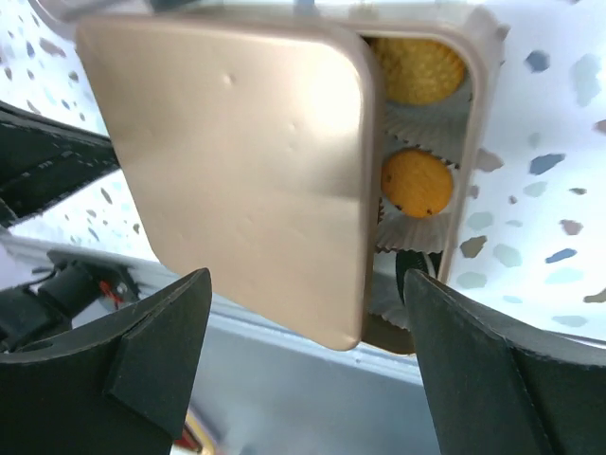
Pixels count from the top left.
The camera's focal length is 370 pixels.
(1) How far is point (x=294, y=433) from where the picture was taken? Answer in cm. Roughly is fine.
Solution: Approximately 53 centimetres.
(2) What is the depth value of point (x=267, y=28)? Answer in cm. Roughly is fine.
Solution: Approximately 14 centimetres.
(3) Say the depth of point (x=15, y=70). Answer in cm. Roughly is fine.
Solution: 35 centimetres, roughly.
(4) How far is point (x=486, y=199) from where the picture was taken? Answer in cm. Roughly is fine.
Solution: Estimated at 21 centimetres.
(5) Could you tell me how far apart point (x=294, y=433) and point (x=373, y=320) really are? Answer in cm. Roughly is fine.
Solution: The distance is about 39 centimetres.
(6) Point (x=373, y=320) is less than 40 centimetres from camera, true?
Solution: yes
